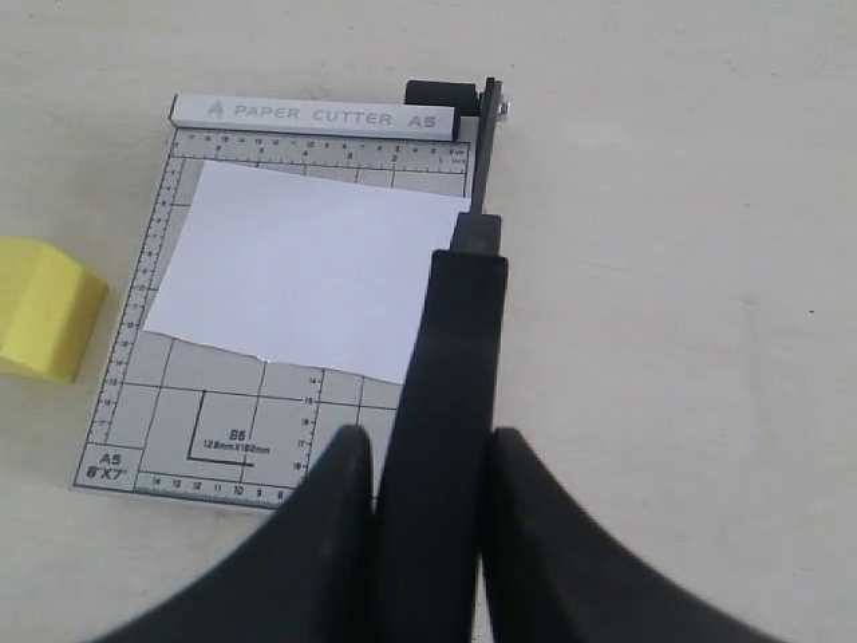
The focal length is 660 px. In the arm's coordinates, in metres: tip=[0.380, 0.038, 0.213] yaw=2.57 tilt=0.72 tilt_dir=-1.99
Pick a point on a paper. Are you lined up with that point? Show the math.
Paper: pixel (292, 268)
Where the gripper would land, going straight down: (424, 469)
Error right in the image ≈ -0.091 m
Error up in the image ≈ 0.120 m
Image right, in the arm's axes = (cos(yaw), sin(yaw)) = (cos(2.57), sin(2.57)) = (-0.841, 0.541)
Image up, in the arm's axes = (-sin(yaw), cos(yaw)) = (-0.541, -0.841)
Move = error right × image right + error up × image up = -0.091 × (-0.841, 0.541) + 0.120 × (-0.541, -0.841) = (0.012, -0.150) m
New position = tip + move = (0.380, 0.038) + (0.012, -0.150) = (0.392, -0.112) m
Length of the move = √(0.012² + (-0.150)²) = 0.150 m
Lined up (within 0.02 m)? 0.150 ≥ 0.02, so no
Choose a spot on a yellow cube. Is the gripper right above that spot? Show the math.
Yellow cube: pixel (51, 298)
Where the gripper would land, going straight down: (424, 469)
Error right in the image ≈ -0.220 m
Error up in the image ≈ 0.106 m
Image right, in the arm's axes = (cos(yaw), sin(yaw)) = (cos(2.57), sin(2.57)) = (-0.841, 0.541)
Image up, in the arm's axes = (-sin(yaw), cos(yaw)) = (-0.541, -0.841)
Move = error right × image right + error up × image up = -0.220 × (-0.841, 0.541) + 0.106 × (-0.541, -0.841) = (0.128, -0.208) m
New position = tip + move = (0.380, 0.038) + (0.128, -0.208) = (0.508, -0.170) m
Length of the move = √(0.128² + (-0.208)²) = 0.244 m
Lined up (within 0.02 m)? 0.244 ≥ 0.02, so no
